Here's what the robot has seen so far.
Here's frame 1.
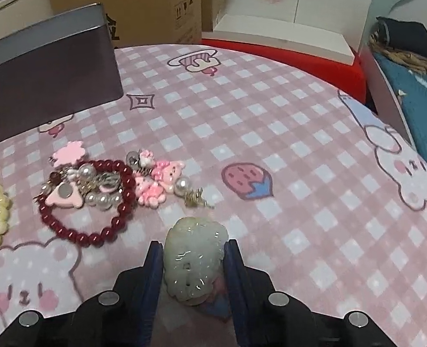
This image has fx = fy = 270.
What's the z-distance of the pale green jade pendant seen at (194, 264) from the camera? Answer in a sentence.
The distance from the camera to the pale green jade pendant seen at (194, 264) comes out to 119 mm.
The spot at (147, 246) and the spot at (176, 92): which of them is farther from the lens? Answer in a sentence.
Ranking the spot at (147, 246) and the spot at (176, 92) by depth, the farther comes out as the spot at (176, 92).
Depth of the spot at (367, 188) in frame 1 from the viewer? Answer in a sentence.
The picture puts the spot at (367, 188) in frame 1 at a depth of 158 mm.
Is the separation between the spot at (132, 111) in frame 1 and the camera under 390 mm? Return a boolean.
true
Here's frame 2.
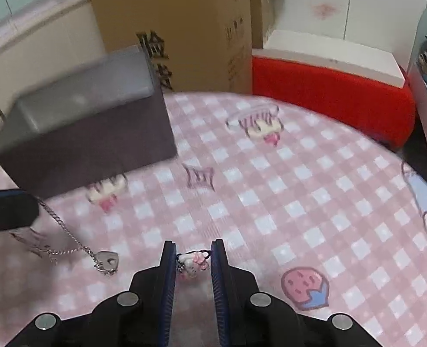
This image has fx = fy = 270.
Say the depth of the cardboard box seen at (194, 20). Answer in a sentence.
The cardboard box seen at (194, 20) is at a depth of 663 mm.
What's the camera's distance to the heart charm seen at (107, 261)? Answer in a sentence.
The heart charm seen at (107, 261) lies at roughly 166 mm from the camera.
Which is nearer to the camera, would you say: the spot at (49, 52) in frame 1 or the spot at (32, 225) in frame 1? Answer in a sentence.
The nearer to the camera, of the spot at (49, 52) in frame 1 and the spot at (32, 225) in frame 1, is the spot at (32, 225) in frame 1.
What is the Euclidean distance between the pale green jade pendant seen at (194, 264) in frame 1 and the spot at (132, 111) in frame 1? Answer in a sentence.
The Euclidean distance from the pale green jade pendant seen at (194, 264) in frame 1 to the spot at (132, 111) in frame 1 measures 136 mm.
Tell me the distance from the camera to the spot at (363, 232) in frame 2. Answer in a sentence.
The spot at (363, 232) in frame 2 is at a depth of 163 mm.
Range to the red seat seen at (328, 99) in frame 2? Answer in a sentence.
Seen from the camera, the red seat seen at (328, 99) in frame 2 lies at a depth of 1056 mm.
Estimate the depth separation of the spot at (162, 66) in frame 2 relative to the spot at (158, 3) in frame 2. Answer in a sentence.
Behind the spot at (158, 3) in frame 2, at a greater camera distance, sits the spot at (162, 66) in frame 2, by 183 mm.
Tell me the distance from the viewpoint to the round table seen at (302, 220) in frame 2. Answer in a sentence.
From the look of it, the round table seen at (302, 220) in frame 2 is 175 mm from the camera.
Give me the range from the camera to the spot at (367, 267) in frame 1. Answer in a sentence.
The distance from the camera to the spot at (367, 267) in frame 1 comes out to 124 mm.
